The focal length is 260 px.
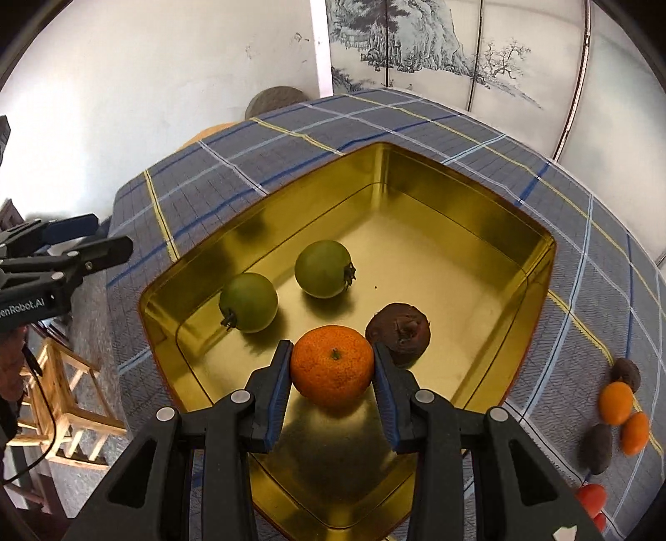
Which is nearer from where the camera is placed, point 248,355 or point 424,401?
point 424,401

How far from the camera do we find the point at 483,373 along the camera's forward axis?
0.436 feet

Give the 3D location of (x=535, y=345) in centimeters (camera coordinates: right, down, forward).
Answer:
(14.9, 4.6, 13.7)

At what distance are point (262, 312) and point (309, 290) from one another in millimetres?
32

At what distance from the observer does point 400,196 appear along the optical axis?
22.6 centimetres

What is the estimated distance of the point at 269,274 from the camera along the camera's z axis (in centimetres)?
18.5

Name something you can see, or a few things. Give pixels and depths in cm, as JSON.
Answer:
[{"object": "mandarin", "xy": [332, 365], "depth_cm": 9.6}, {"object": "brown fruit", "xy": [398, 334], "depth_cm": 13.1}, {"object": "gold tin", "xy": [466, 217], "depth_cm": 19.1}]

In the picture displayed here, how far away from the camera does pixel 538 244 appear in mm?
143

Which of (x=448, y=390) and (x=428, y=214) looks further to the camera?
(x=428, y=214)

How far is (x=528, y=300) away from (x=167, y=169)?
1.576 ft

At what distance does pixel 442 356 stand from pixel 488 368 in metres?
0.033

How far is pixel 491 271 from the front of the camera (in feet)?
0.573

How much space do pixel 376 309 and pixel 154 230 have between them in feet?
0.820

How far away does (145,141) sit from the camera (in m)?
1.014

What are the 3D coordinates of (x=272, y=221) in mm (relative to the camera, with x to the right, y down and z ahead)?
(-42, -45, 178)

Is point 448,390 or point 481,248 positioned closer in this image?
point 448,390

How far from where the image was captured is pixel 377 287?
174mm

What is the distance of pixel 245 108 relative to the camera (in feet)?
4.079
